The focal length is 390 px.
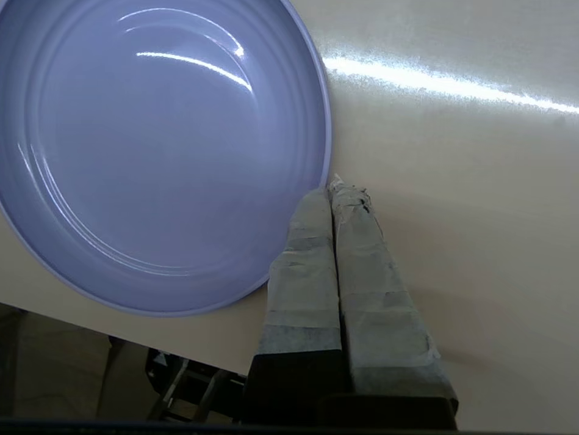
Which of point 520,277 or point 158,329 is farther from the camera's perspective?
point 158,329

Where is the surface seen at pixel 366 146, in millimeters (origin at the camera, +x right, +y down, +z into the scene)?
(40, -37, 205)

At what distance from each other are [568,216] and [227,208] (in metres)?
0.178

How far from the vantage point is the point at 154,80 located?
0.216m

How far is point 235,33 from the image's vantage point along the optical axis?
204 millimetres

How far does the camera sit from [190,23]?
20.7cm

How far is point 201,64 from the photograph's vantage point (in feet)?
0.689

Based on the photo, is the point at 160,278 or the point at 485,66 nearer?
the point at 485,66

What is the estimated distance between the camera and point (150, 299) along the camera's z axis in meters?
0.225

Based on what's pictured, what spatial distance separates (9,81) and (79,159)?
2.08 inches

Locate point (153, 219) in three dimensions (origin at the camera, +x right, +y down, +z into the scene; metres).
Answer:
(-0.079, 0.001, 0.232)

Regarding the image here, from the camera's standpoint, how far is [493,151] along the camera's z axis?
0.196 meters

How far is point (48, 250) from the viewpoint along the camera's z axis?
0.754 feet

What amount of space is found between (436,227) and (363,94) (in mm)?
79

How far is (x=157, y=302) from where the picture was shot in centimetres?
22.2

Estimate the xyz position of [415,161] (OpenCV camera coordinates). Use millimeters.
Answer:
(65, -29, 203)

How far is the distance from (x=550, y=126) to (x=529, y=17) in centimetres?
5.2

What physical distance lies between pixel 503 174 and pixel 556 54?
6.0 centimetres

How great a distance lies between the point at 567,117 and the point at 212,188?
0.606ft

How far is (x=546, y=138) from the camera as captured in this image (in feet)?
0.628
